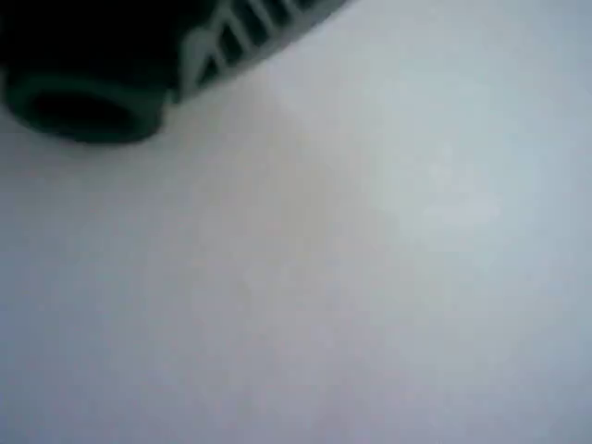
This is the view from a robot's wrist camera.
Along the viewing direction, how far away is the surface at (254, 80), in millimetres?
109 millimetres

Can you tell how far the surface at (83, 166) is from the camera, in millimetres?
117 millimetres

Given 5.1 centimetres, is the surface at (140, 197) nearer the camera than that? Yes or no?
no

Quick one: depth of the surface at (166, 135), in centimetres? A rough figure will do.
11 centimetres

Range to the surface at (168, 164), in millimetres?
116 millimetres

